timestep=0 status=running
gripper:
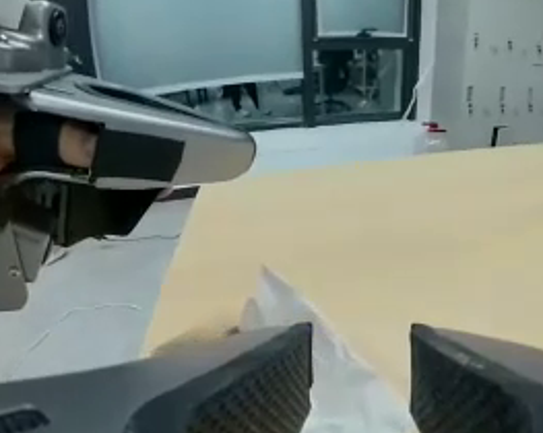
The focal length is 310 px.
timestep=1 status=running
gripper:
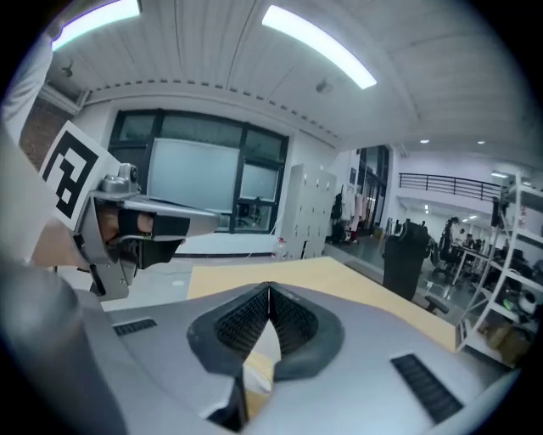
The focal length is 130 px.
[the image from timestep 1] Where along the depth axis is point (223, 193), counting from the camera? Somewhere near 7.6 feet.
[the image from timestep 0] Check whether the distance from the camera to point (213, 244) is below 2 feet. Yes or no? Yes
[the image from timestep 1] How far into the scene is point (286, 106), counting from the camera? That's 6.1 feet.
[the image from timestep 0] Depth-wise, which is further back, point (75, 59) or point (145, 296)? I think point (75, 59).
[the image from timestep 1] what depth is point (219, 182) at Looks like 7.4 feet.
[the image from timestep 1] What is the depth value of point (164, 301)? 3.3 feet from the camera.
